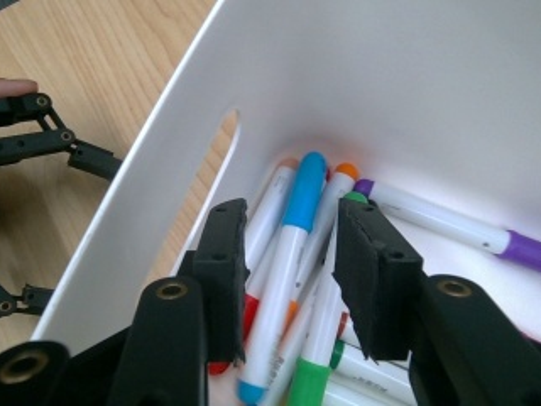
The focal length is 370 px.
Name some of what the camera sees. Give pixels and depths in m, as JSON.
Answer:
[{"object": "white bin", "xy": [445, 93], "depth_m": 0.153}]

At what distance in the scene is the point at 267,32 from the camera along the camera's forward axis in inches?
4.76

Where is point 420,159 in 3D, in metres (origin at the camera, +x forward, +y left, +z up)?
(0.205, -0.083, 0.024)

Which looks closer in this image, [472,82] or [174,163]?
[174,163]

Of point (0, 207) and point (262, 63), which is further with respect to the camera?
point (0, 207)

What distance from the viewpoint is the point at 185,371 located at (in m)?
0.050

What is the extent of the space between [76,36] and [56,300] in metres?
0.275

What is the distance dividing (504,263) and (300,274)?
124 mm

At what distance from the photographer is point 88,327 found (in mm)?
90

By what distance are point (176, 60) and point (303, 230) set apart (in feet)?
0.540

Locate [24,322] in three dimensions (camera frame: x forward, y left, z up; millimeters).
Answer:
(218, 149, -72)

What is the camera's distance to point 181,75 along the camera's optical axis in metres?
0.091

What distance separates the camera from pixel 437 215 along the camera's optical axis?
21.8cm

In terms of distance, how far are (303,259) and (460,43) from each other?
4.96 inches

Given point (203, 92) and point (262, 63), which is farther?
point (262, 63)

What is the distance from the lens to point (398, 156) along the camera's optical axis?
21.1cm

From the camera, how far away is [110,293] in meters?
0.094

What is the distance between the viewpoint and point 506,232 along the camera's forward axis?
21.3 centimetres
